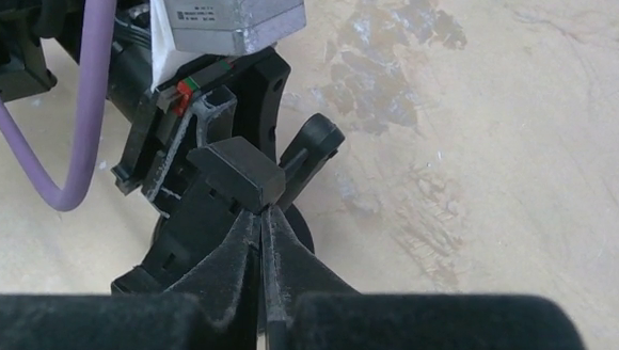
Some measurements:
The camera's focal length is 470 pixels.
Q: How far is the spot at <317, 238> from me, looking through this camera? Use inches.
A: Approximately 13.9 inches.
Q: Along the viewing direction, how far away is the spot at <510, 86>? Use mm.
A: Close to 403 millimeters.
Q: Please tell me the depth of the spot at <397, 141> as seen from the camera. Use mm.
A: Roughly 377 millimeters.
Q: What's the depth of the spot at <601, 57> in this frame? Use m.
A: The depth is 0.423 meters.
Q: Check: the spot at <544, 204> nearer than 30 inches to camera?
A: yes
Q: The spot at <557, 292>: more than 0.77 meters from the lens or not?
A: no
